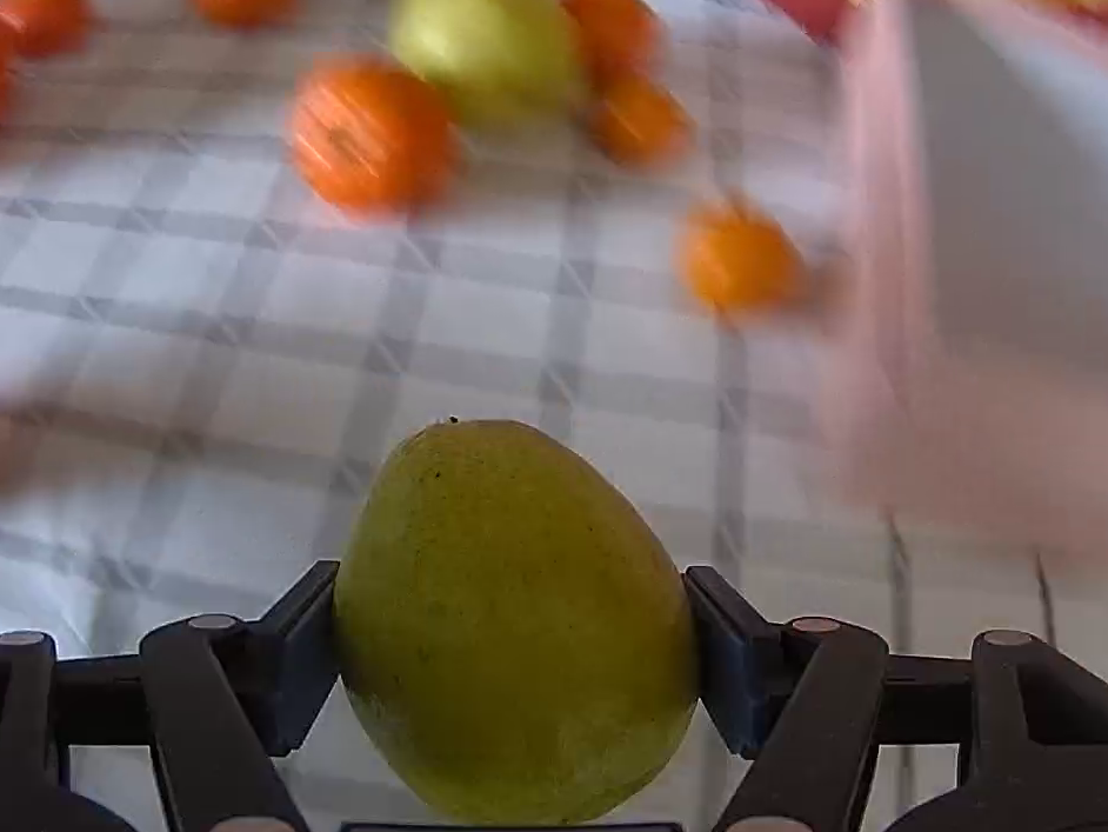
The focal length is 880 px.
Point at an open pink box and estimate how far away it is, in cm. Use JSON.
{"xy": [1090, 453], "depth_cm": 17.8}
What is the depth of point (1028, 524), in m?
0.206
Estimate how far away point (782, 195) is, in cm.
28.7
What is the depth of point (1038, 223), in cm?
28.6
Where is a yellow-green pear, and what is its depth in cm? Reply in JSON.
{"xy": [514, 618], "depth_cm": 10.2}
